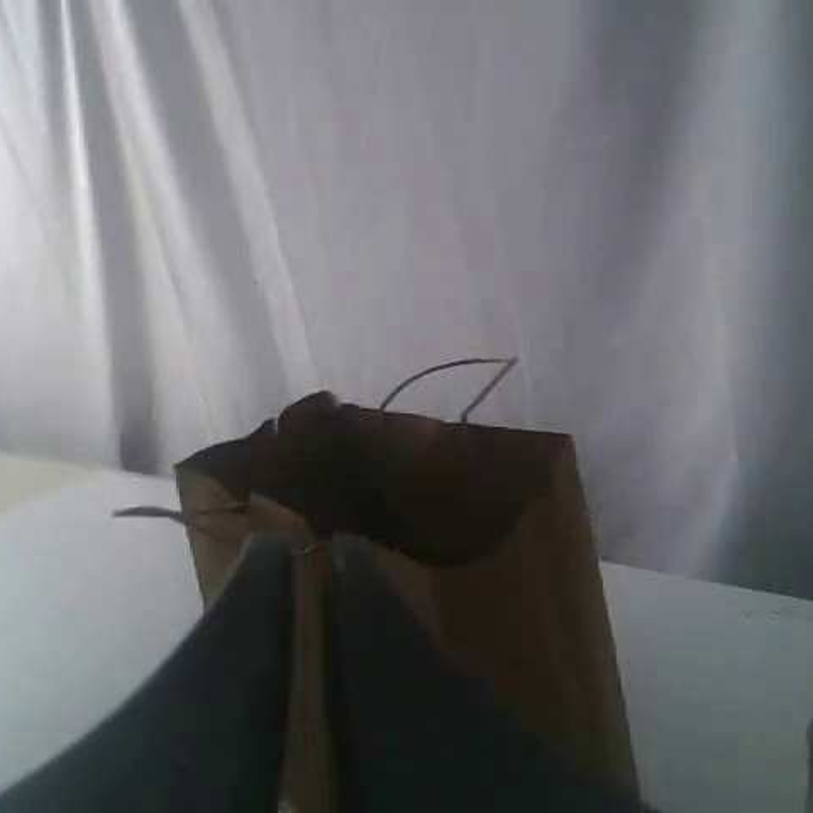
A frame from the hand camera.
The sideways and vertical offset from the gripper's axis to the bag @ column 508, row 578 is 9.1 cm to the right and 13.5 cm down.
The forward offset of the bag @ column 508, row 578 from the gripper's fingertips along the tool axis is 20.0 cm.
